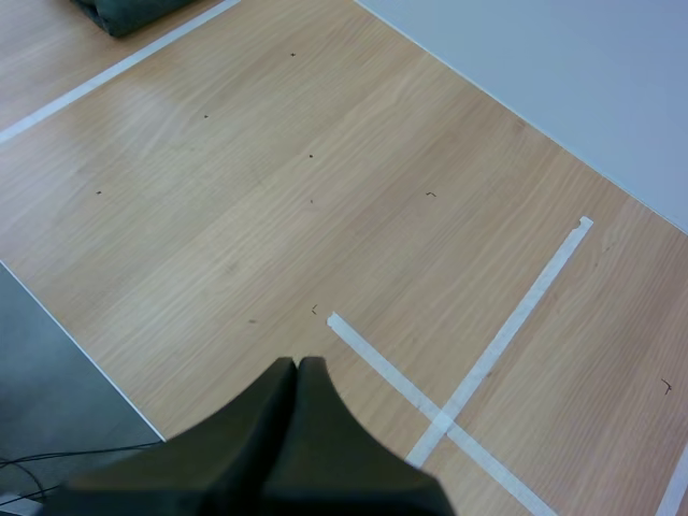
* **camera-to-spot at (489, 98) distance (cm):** 44.7
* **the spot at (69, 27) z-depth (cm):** 42.5
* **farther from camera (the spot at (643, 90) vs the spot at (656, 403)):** spot at (643, 90)
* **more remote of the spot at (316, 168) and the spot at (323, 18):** spot at (323, 18)
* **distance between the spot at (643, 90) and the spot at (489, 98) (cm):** 18.2
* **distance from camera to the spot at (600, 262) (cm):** 38.3
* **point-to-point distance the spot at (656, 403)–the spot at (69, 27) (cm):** 65.4
